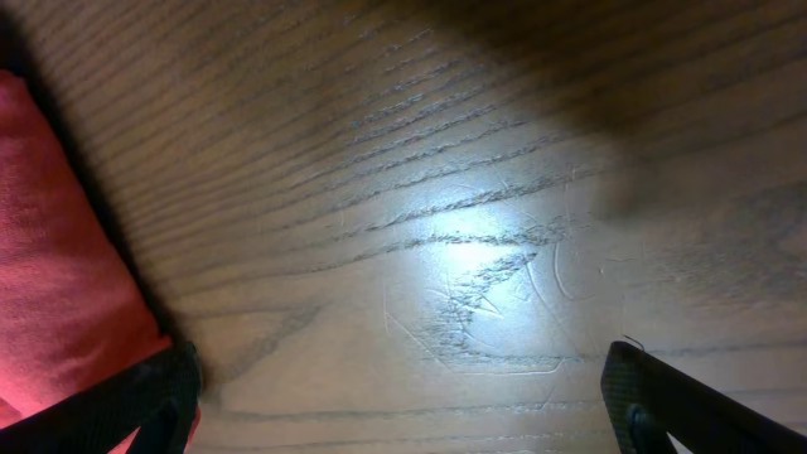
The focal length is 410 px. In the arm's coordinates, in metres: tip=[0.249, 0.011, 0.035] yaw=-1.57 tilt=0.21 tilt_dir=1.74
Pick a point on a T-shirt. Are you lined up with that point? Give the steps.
T-shirt: pixel (57, 278)
Going straight down, the gripper lands at: (430, 262)
Gap right in the picture ≈ -0.134 m
Gap up in the picture ≈ -0.011 m
Picture right, in the arm's axes = (cos(yaw), sin(yaw)) = (cos(-1.57), sin(-1.57)) = (0.001, -1.000)
Picture up, in the arm's axes = (-sin(yaw), cos(yaw)) = (1.000, 0.001)
Move = gap right × picture right + gap up × picture up = -0.134 × (0.001, -1.000) + (-0.011) × (1.000, 0.001) = (-0.011, 0.134) m
Target = tip + move = (0.249, 0.011) + (-0.011, 0.134) = (0.238, 0.145) m
Distance to move = √((-0.011)² + 0.134²) = 0.134 m
Lined up (within 0.02 m)? 0.134 ≥ 0.02, so no
